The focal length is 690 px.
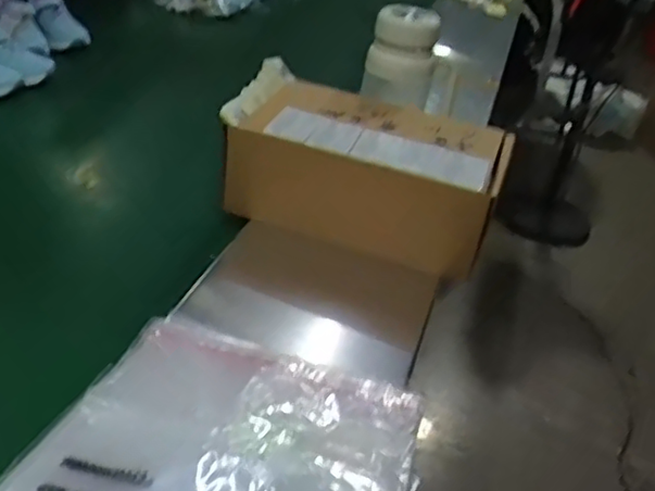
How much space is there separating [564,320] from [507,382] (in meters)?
0.306

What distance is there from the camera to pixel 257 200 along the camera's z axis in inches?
33.00

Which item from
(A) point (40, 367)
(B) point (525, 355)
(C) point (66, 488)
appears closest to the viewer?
(C) point (66, 488)

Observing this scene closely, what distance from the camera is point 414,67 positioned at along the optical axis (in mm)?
974

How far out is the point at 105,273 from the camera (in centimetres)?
77.0

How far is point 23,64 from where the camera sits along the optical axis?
1124mm

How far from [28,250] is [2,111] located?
39.3cm

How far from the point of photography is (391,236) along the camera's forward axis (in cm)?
81.2

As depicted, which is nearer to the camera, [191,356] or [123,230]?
[191,356]

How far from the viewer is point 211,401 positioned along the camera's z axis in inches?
21.55

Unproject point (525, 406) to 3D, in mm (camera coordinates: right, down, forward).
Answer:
(457, 373, 1620)

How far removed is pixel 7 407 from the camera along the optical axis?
77.6 centimetres

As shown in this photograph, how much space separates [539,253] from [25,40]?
1453 millimetres

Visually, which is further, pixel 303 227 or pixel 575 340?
pixel 575 340

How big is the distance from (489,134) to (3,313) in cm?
61.1

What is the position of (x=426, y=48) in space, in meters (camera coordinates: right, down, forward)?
(0.135, -0.269, 0.953)

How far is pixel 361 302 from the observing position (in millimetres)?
870

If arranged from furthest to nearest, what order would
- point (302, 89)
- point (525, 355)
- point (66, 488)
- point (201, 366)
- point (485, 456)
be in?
1. point (525, 355)
2. point (485, 456)
3. point (302, 89)
4. point (201, 366)
5. point (66, 488)

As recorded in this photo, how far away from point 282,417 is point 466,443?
105.6cm

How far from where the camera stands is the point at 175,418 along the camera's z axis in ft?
1.722

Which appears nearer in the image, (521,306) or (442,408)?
(442,408)

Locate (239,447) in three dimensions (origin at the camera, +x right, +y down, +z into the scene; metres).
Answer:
(-0.065, 0.148, 0.508)

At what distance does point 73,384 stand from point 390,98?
0.590 meters
